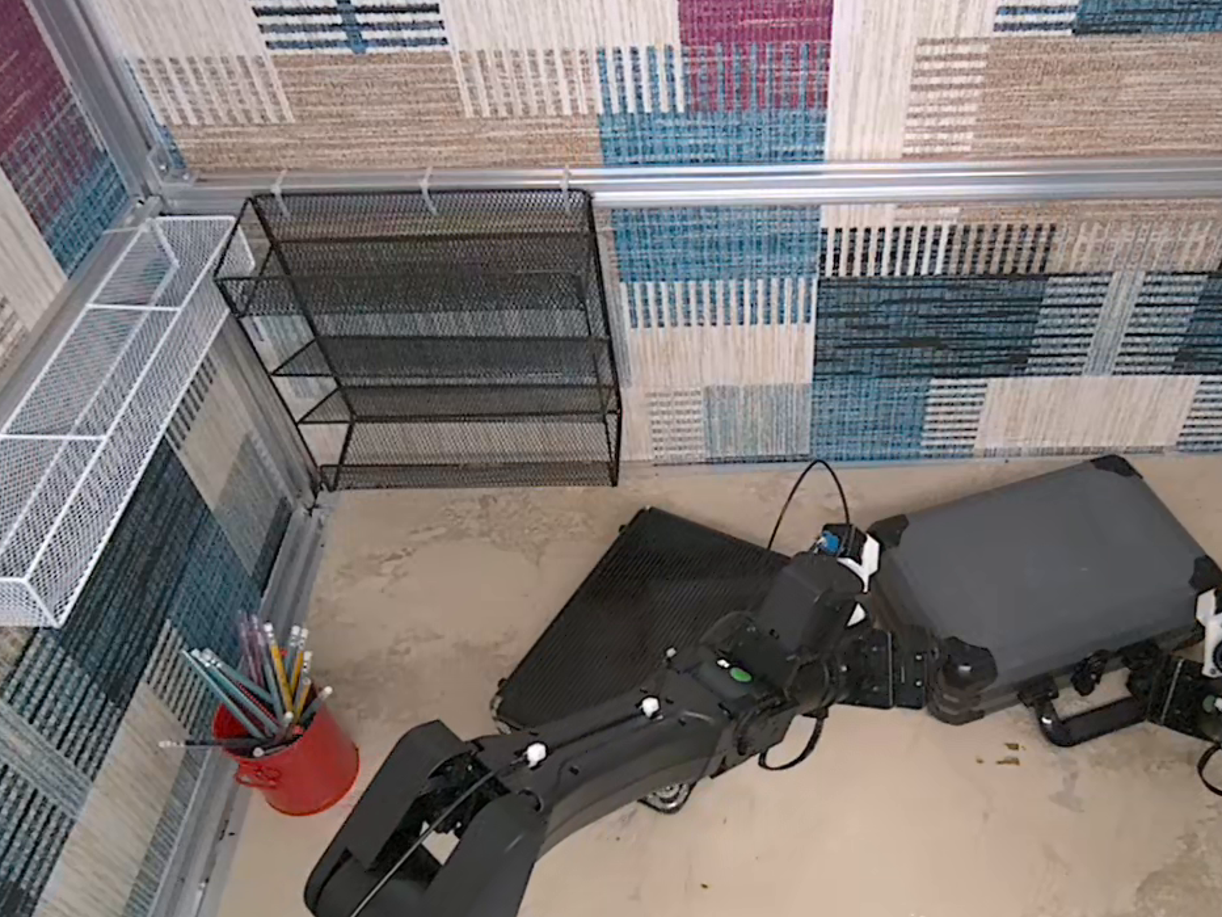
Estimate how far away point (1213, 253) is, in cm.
105.2
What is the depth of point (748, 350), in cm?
113.9
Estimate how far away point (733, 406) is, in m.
1.21
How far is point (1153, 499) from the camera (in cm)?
107.1
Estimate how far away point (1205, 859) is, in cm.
91.4
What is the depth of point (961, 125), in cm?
93.8
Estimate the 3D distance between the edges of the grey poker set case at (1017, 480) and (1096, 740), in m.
0.28
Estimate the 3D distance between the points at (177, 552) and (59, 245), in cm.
30.4
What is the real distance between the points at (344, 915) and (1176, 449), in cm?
111.9
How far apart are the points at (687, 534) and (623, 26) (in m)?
0.49
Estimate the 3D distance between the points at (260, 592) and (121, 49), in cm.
56.9
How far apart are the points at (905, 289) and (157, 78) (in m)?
0.74
